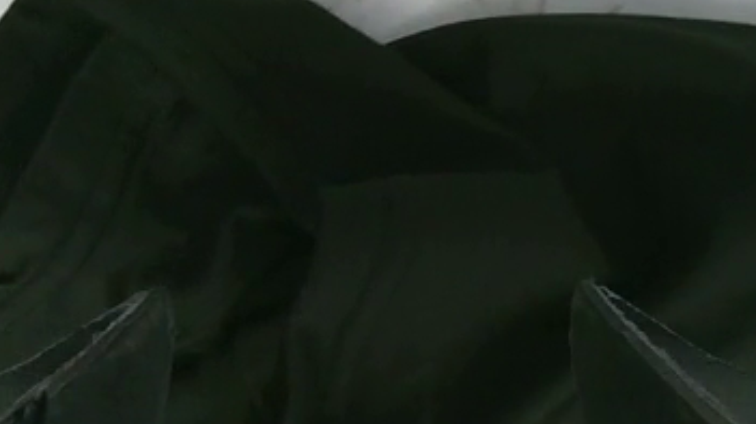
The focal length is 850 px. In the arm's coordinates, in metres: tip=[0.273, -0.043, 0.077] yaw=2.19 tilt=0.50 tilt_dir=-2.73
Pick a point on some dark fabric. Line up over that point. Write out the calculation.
Dark fabric: pixel (369, 222)
Spot straight below the gripper: (352, 230)
Gap right in the image ≈ 0.003 m
Gap up in the image ≈ 0.001 m
Image right, in the arm's axes = (cos(yaw), sin(yaw)) = (cos(2.19), sin(2.19)) = (-0.580, 0.814)
Image up, in the arm's axes = (-sin(yaw), cos(yaw)) = (-0.814, -0.580)
Move = gap right × image right + gap up × image up = 0.003 × (-0.580, 0.814) + 0.001 × (-0.814, -0.580) = (-0.003, 0.002) m
Goal = tip + move = (0.273, -0.043) + (-0.003, 0.002) = (0.270, -0.041) m
Distance to move = √((-0.003)² + 0.002²) = 0.004 m
Lined up already (within 0.02 m)? 0.004 < 0.02, so yes
